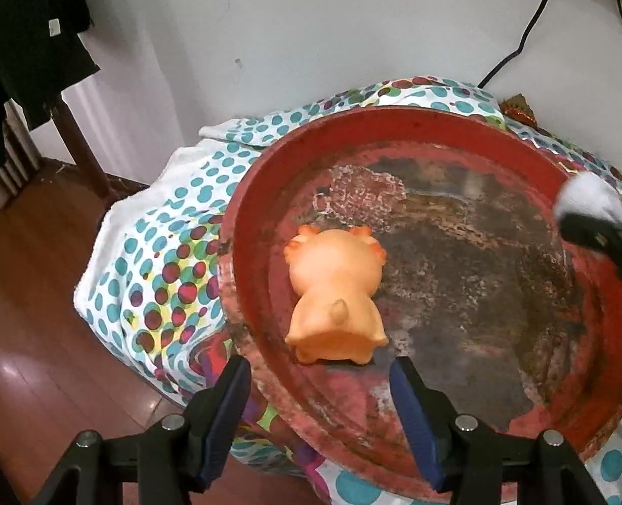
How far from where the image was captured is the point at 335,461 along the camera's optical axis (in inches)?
4.13

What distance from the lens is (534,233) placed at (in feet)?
0.731

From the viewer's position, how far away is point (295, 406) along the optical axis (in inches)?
4.70

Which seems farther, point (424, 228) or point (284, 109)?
point (284, 109)

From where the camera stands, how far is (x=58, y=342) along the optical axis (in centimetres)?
78.1

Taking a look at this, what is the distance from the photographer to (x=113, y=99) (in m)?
0.761

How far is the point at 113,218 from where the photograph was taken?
1.391 ft

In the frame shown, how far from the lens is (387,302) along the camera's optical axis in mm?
190

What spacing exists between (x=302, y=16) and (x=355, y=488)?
0.585 m

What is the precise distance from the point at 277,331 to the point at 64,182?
1878mm

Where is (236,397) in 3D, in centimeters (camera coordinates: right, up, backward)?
(-2.5, -4.7, -9.1)

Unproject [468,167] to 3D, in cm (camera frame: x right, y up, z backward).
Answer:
(15.5, 8.7, -27.4)

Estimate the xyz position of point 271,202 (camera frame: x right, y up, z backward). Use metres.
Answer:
(-0.030, 0.038, -0.235)

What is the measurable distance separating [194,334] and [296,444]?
180mm

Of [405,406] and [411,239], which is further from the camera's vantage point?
[411,239]

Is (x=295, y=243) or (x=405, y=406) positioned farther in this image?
(x=295, y=243)

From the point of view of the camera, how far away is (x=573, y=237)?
13.7 centimetres

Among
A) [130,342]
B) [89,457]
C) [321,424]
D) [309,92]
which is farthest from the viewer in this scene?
[309,92]

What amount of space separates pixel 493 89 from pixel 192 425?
0.510 m

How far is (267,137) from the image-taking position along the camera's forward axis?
52.5 cm

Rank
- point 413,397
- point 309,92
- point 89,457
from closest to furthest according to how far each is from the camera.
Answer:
point 89,457, point 413,397, point 309,92

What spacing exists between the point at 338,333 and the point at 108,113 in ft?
3.674
